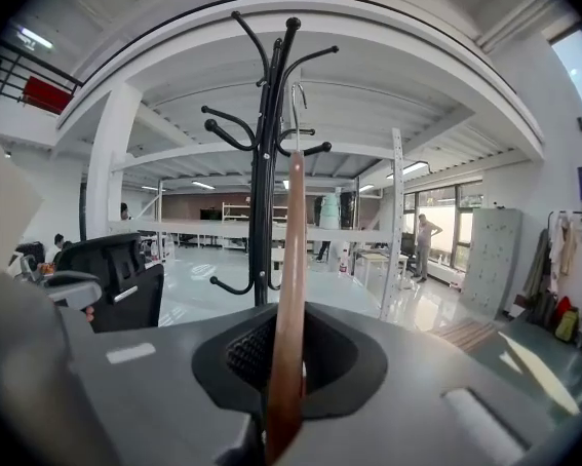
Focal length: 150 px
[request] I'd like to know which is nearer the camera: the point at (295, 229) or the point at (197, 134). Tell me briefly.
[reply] Going with the point at (295, 229).
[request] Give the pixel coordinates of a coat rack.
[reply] (265, 154)
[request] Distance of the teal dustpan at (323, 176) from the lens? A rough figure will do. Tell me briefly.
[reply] This image doesn't seem to have a teal dustpan in it.
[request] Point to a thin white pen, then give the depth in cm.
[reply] I can't find the thin white pen in this picture.
